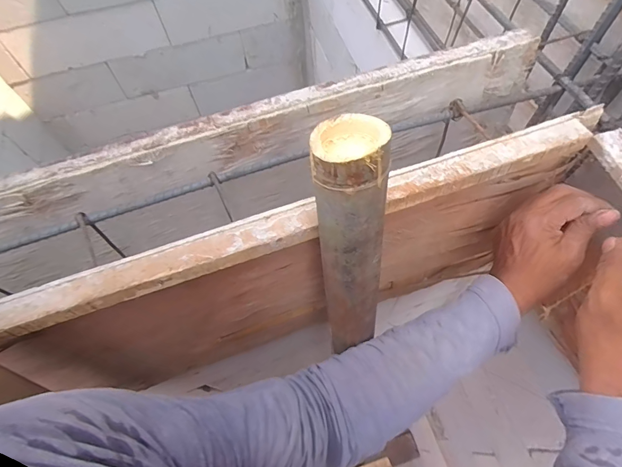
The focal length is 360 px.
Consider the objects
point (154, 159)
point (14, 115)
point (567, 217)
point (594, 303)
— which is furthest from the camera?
point (14, 115)

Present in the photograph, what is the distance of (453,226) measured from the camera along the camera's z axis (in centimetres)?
45.6

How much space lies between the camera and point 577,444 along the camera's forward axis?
284mm

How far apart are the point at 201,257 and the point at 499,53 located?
0.420 meters

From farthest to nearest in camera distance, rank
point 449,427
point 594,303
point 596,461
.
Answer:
point 449,427, point 594,303, point 596,461

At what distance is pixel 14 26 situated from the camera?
141.3 cm

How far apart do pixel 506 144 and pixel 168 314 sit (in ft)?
1.324

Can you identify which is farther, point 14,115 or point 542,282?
point 14,115

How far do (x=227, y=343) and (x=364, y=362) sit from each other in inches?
9.22

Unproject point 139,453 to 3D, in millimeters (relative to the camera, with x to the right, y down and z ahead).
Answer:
(-103, 133, 219)

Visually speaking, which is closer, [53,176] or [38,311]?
[38,311]

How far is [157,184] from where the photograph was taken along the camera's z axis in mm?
428

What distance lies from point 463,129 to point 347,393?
392 mm

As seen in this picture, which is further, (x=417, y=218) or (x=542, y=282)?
(x=417, y=218)

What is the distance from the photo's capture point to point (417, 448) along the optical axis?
6.178 feet

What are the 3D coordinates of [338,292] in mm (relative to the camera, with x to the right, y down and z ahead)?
(26, 56, 339)

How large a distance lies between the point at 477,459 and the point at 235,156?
1.242 meters

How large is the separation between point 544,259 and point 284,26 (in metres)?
1.701

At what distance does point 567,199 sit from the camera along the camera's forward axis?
0.363 metres

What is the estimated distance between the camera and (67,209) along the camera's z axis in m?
0.412

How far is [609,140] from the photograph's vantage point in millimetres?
375

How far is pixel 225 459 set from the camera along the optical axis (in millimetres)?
263

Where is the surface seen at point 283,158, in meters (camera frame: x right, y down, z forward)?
(-0.031, -0.086, 0.416)
